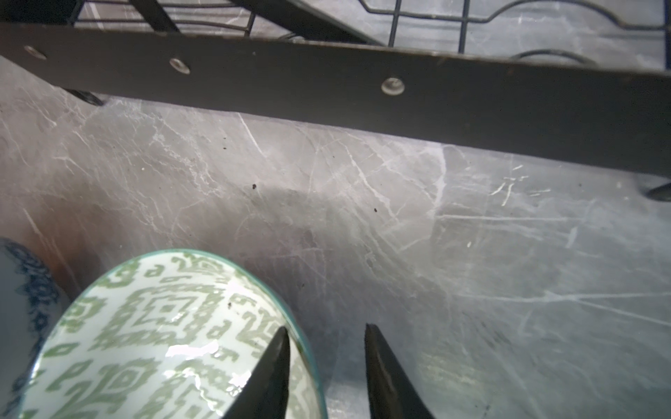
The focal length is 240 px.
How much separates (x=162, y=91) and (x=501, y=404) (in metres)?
0.232

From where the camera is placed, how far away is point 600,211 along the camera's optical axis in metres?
0.120

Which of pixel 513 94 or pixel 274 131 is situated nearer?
pixel 513 94

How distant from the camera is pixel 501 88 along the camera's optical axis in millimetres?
76

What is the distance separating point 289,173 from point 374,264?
74mm

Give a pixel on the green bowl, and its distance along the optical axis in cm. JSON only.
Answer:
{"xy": [163, 327], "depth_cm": 12.4}

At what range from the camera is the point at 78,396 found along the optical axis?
0.099m

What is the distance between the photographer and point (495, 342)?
0.116 metres

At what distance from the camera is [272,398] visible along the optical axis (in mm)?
65

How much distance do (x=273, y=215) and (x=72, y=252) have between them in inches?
5.85

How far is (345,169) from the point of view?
146 millimetres

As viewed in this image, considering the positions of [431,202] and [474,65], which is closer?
[474,65]

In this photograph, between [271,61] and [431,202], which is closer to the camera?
[271,61]

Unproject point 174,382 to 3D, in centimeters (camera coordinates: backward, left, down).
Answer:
(-12.5, 8.2, 9.0)

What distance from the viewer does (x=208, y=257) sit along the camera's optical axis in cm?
8.8

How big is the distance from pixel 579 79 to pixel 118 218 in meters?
0.242

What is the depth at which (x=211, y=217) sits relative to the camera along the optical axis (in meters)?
0.154

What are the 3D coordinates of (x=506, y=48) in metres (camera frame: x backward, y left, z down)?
(-0.143, -0.109, -0.089)
